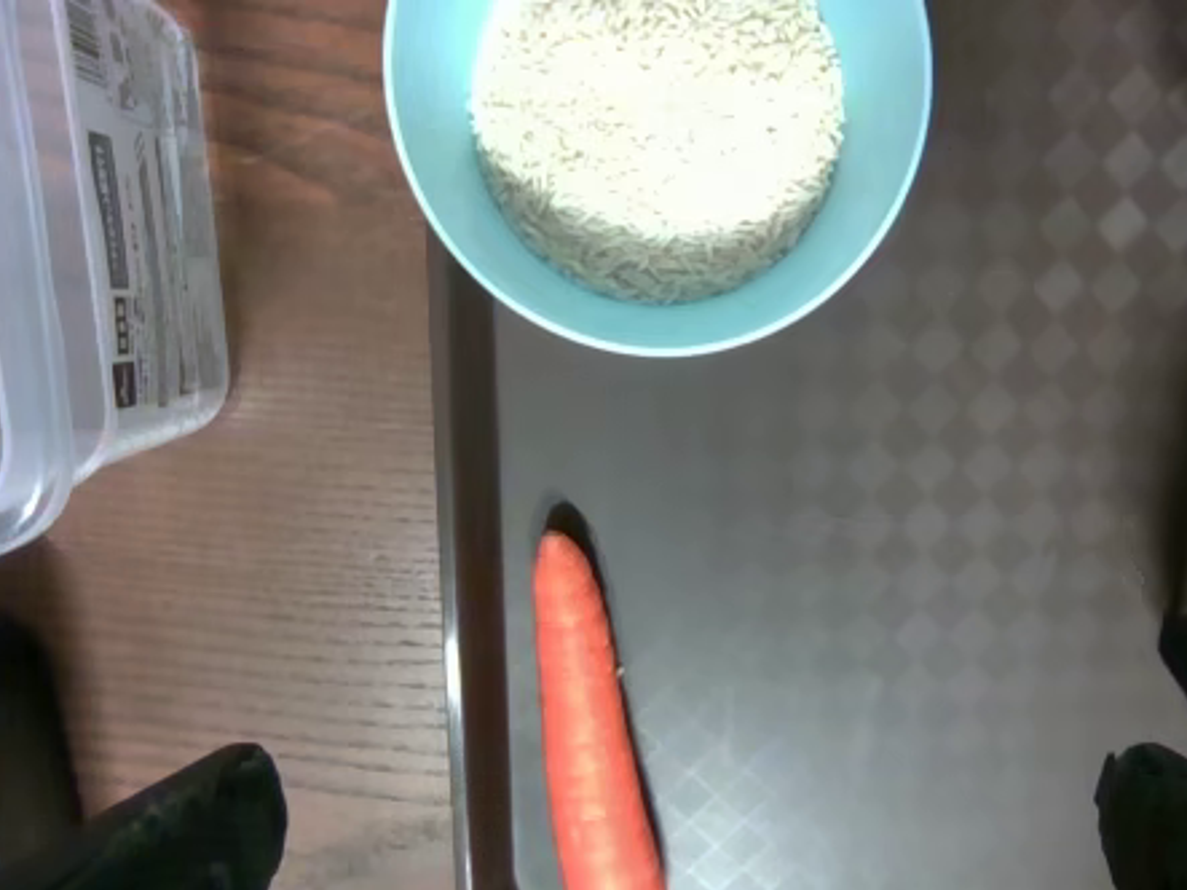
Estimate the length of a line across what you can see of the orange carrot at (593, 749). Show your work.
Real size ≈ 2.5 cm
Edges: (545, 758), (632, 742)
Size in the image = √((632 - 545)² + (758 - 742)²) = 88 px
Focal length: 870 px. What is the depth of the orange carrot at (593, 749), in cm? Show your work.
Depth = focal length · real size / size in the image = 870 · 2.5 / 88 = 24.7 cm
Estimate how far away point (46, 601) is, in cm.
25.0
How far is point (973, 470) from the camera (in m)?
0.261
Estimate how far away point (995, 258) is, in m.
0.249
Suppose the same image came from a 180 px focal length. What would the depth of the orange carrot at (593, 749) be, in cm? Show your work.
Depth = focal length · real size / size in the image = 180 · 2.5 / 88 = 5.1 cm
